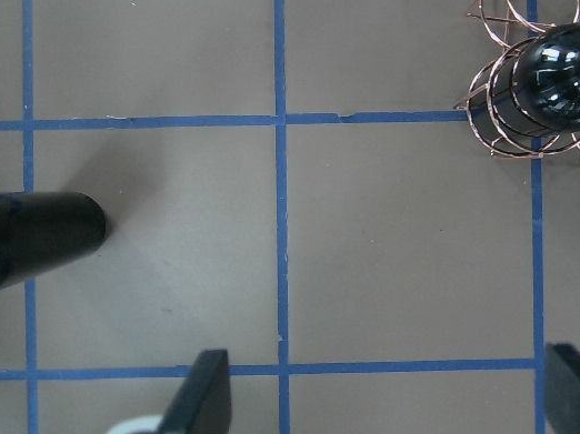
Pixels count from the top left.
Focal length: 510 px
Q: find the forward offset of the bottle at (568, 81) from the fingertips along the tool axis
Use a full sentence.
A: Looking down the gripper's axis, the fingertips are behind the bottle at (568, 81) by 16.5 cm.
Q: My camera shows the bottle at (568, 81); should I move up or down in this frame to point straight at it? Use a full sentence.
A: As shown by the wrist cam, the gripper reaches the bottle at (568, 81) in aim by moving up.
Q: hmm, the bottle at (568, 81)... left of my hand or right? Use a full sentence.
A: The lateral correction needed for the bottle at (568, 81) is to the right.
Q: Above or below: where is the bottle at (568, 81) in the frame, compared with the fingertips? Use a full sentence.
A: The bottle at (568, 81) appears above the fingertips in the frame.
